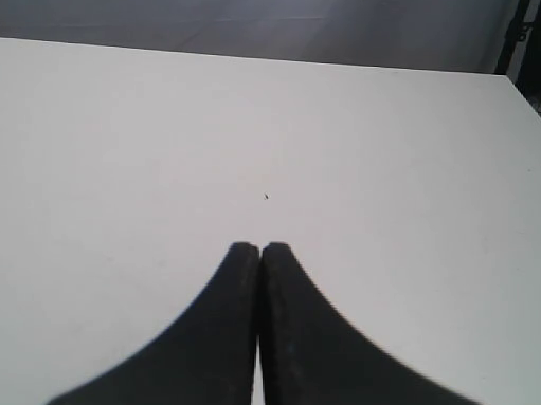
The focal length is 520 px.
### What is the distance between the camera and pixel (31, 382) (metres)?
0.279 m.

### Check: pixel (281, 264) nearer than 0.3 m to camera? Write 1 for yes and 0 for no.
1

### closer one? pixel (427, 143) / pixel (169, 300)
Pixel (169, 300).

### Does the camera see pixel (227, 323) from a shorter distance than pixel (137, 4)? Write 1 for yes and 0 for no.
1

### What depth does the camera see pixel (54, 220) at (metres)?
0.372 m.

